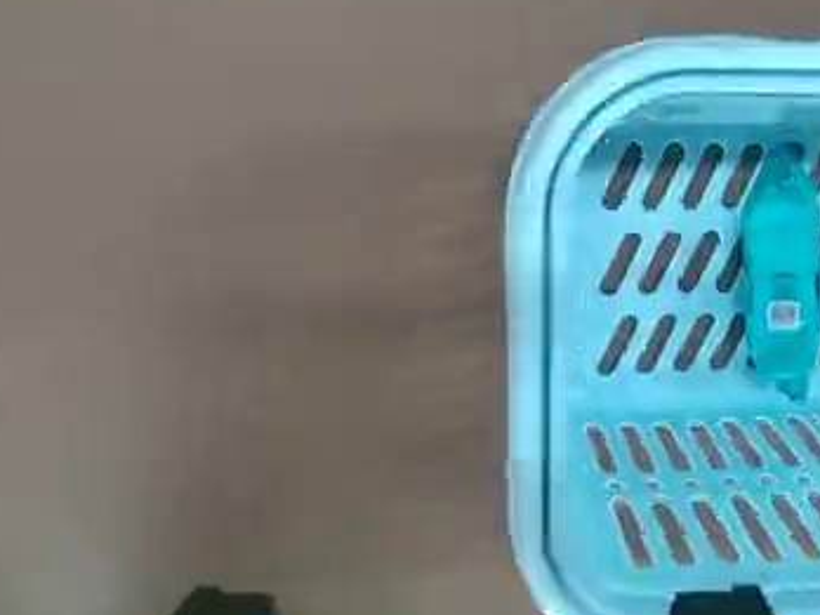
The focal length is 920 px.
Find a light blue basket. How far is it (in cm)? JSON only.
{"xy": [554, 335], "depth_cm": 31.9}
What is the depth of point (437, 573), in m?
0.542
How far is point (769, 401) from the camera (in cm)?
52.7
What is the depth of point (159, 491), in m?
0.505
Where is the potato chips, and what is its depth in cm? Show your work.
Pixel: (788, 274)
Endpoints: (775, 386), (788, 142)
Size in pixels = √((788 − 775)² + (386 − 142)²) = 244 px
Actual size ≈ 13.2 cm
Distance from the camera = focal length × actual size ÷ size in pixels = 920 × 13.2 ÷ 244 = 49.8 cm
